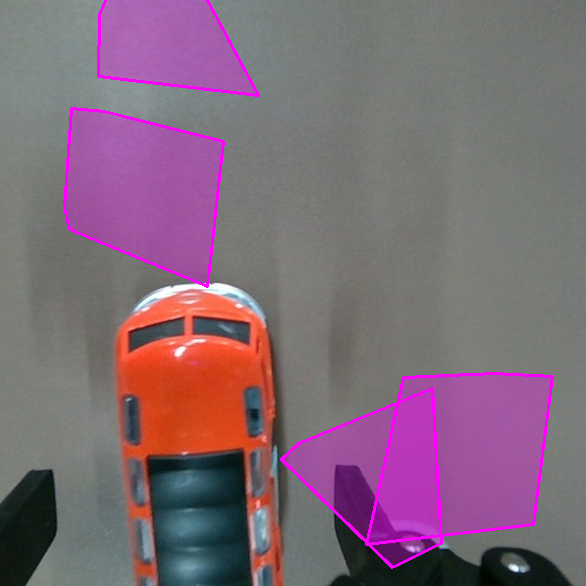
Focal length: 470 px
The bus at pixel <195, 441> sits 0.130 metres from the camera.
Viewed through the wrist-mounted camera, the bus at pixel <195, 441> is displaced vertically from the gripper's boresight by 0.026 metres up.
